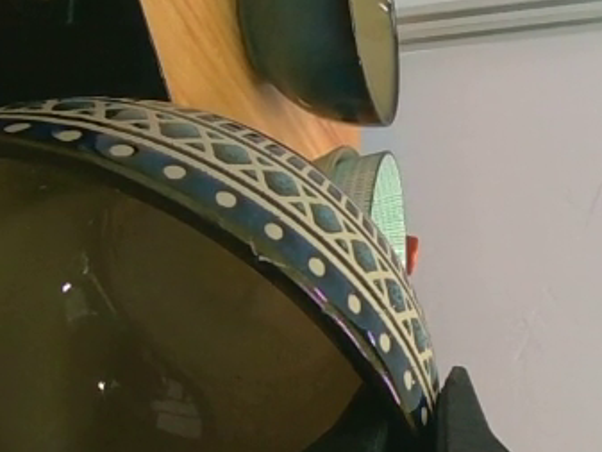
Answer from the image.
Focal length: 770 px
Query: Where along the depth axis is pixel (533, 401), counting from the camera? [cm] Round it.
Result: 58
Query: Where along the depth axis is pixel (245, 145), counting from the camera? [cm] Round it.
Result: 12
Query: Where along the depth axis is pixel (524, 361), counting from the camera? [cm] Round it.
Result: 59
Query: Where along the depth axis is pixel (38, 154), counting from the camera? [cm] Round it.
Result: 11
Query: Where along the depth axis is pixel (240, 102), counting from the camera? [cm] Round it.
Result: 41
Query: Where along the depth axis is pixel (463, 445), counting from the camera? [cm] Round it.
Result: 10
